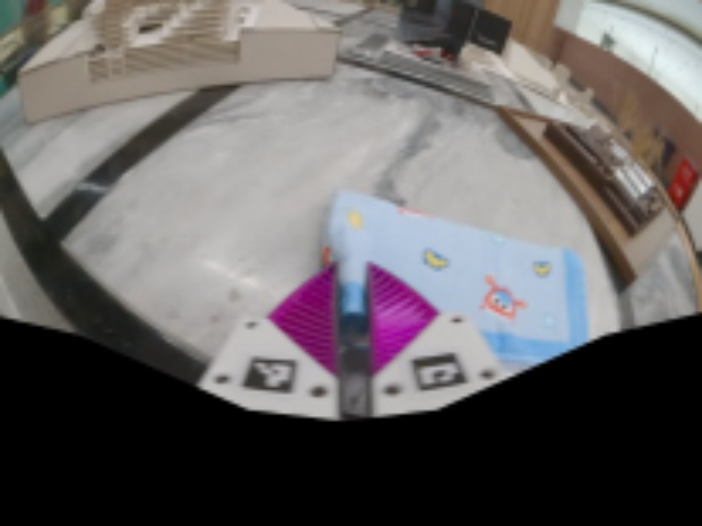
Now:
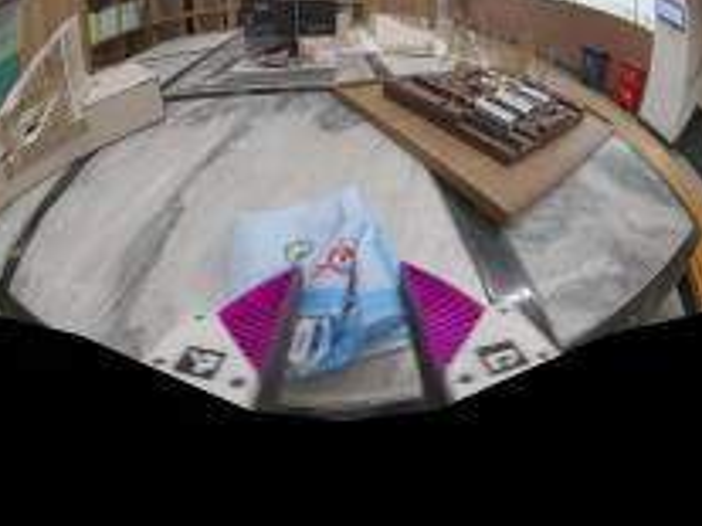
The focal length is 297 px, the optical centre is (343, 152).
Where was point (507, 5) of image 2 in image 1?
[599, 62]
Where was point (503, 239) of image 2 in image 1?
[626, 295]
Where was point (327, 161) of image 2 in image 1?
[523, 189]
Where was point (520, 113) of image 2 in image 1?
[640, 194]
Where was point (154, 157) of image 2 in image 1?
[336, 122]
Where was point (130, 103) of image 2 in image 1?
[301, 47]
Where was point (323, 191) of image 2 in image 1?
[530, 221]
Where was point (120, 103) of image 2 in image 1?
[289, 42]
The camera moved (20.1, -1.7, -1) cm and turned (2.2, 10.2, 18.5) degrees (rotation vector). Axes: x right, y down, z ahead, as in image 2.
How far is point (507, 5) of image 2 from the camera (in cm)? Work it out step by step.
Same point in image 1: (599, 62)
Lens distortion: too large to triangulate
Estimated depth ≈ 500.8 cm
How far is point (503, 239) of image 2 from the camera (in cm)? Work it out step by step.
Same point in image 1: (626, 295)
Lens distortion: too large to triangulate
Estimated depth ≈ 25.9 cm
